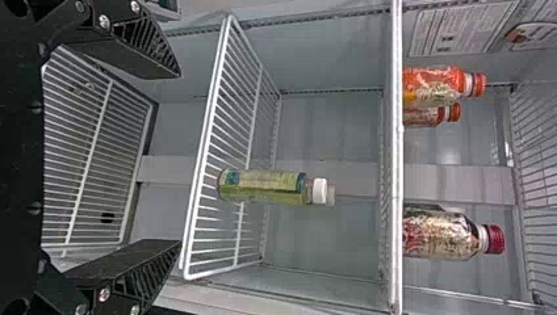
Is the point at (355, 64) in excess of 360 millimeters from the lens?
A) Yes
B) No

A) Yes

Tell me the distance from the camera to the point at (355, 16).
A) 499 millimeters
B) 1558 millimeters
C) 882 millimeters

A) 499 millimeters

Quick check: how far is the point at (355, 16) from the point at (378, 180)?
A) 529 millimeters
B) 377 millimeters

B) 377 millimeters

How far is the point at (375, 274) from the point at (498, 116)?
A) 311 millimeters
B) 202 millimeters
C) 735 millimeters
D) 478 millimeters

D) 478 millimeters

